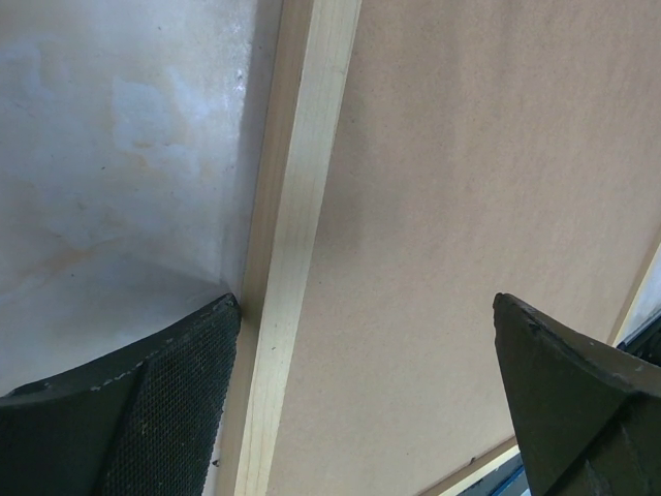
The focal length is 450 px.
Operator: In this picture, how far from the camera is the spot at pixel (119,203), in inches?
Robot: 4.8 in
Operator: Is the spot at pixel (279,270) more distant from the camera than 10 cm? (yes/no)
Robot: Yes
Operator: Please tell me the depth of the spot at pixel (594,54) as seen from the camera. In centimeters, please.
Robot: 21.6 cm
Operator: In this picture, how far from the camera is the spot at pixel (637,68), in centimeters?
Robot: 25.0 cm
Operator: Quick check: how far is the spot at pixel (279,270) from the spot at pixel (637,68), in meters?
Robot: 0.252 m
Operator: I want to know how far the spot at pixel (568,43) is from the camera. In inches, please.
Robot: 7.9 in
